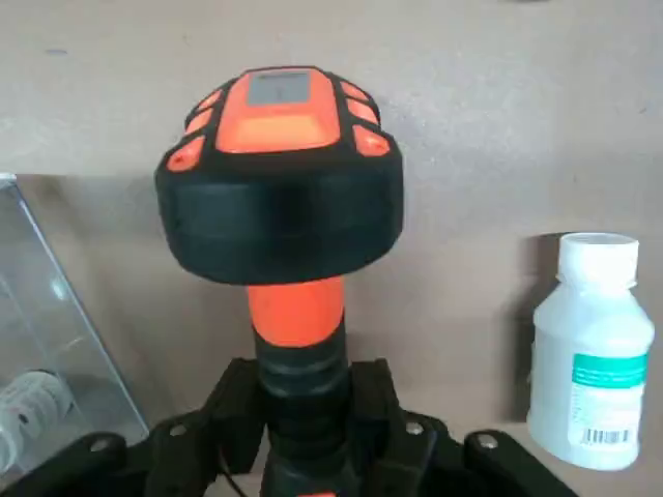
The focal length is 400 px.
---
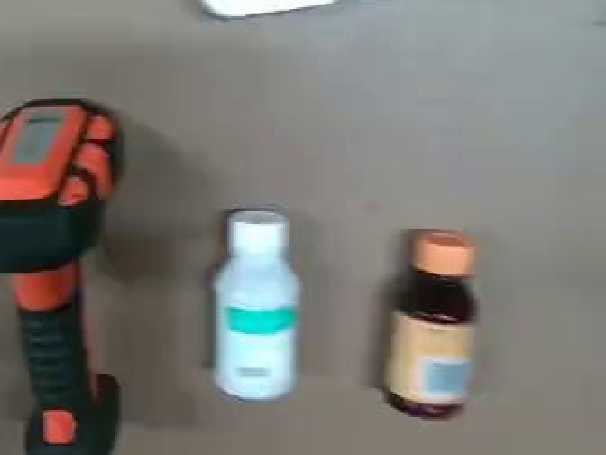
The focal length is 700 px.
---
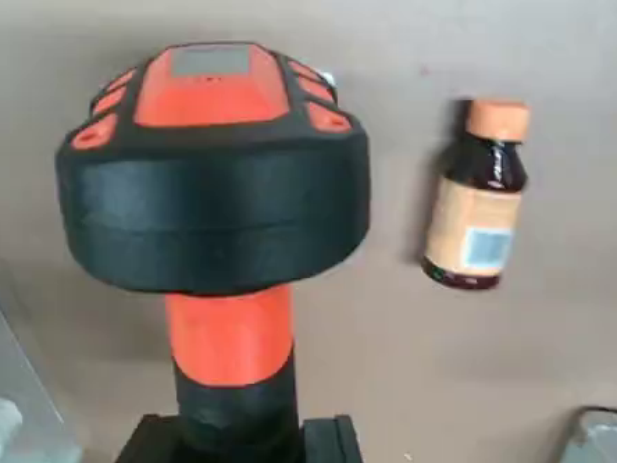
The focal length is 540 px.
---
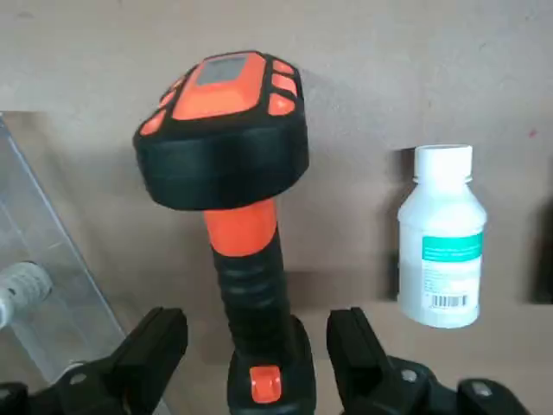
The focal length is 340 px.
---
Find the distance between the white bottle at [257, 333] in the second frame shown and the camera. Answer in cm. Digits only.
37.4
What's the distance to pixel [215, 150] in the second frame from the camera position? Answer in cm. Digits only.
38.7
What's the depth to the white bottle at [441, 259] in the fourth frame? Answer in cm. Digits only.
17.7
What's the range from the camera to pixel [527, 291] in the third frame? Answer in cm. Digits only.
34.9
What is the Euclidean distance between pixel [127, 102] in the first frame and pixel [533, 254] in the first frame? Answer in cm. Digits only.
20.1
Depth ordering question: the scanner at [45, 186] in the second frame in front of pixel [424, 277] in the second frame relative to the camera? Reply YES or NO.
YES.
